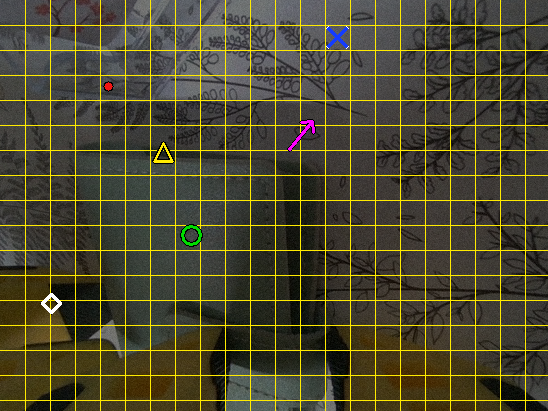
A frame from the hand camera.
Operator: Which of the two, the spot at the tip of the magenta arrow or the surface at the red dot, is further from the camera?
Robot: The surface at the red dot.
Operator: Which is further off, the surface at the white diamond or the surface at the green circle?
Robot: The surface at the white diamond.
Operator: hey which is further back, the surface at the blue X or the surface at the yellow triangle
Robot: The surface at the yellow triangle.
